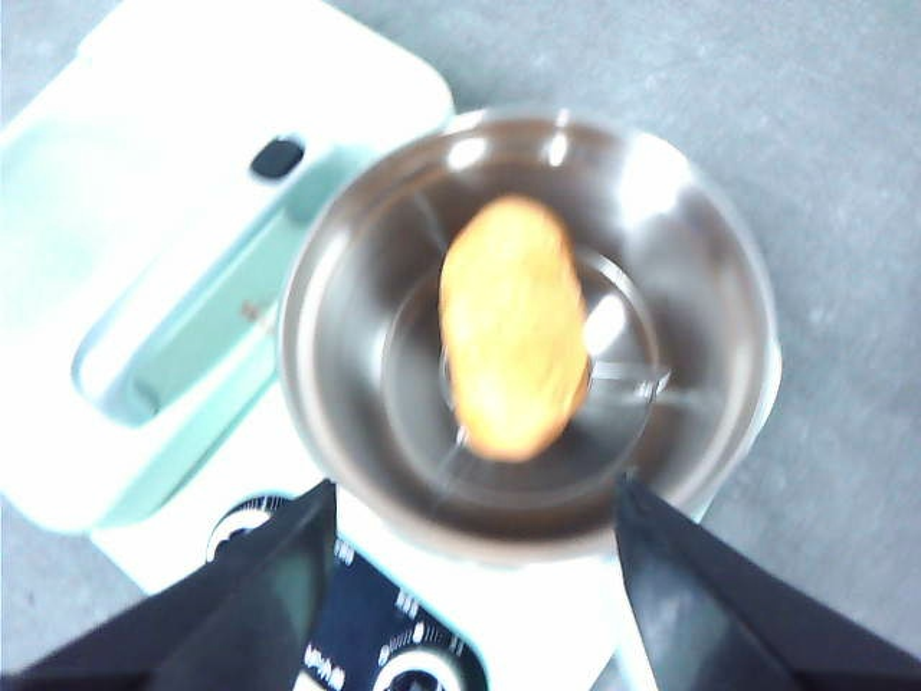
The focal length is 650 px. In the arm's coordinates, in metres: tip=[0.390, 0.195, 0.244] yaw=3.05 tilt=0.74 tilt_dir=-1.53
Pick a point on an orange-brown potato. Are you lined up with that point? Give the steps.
Orange-brown potato: at (510, 298)
Spot straight below the gripper: (501, 531)
Gap right in the image ≈ 0.003 m
Gap up in the image ≈ 0.072 m
Image right, in the arm's axes = (cos(yaw), sin(yaw)) = (cos(3.05), sin(3.05)) = (-0.996, 0.091)
Image up, in the arm's axes = (-sin(yaw), cos(yaw)) = (-0.091, -0.996)
Move = gap right × image right + gap up × image up = 0.003 × (-0.996, 0.091) + 0.072 × (-0.091, -0.996) = (-0.010, -0.071) m
Goal = tip + move = (0.390, 0.195) + (-0.010, -0.071) = (0.380, 0.124) m
Distance to move = √((-0.010)² + (-0.071)²) = 0.072 m
Lined up (within 0.02 m)? 0.072 ≥ 0.02, so no
